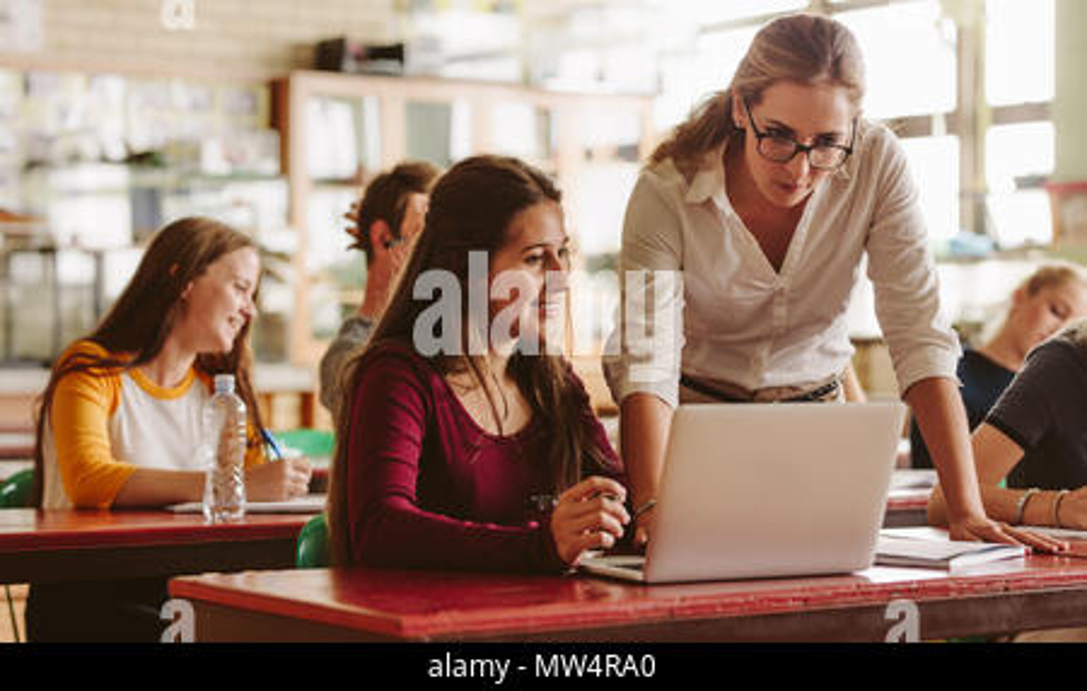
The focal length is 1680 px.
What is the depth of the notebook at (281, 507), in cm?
292.6
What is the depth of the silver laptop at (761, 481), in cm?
181.0
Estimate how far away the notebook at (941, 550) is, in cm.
208.3
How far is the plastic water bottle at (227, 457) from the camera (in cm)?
303.9
